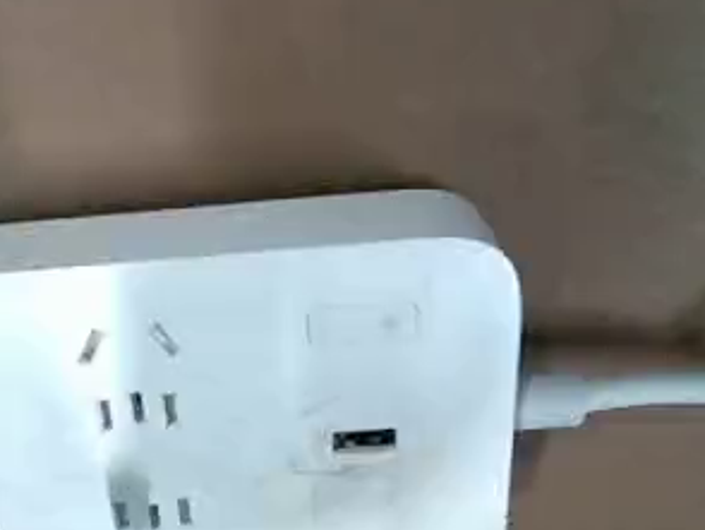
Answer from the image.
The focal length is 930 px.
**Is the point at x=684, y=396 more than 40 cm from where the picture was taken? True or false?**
false

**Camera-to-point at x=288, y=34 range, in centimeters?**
18.0 cm

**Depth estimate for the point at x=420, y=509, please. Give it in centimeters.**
19.2 cm

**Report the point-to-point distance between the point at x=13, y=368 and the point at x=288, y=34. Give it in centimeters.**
8.2 cm

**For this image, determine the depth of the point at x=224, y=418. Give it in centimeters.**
17.7 cm

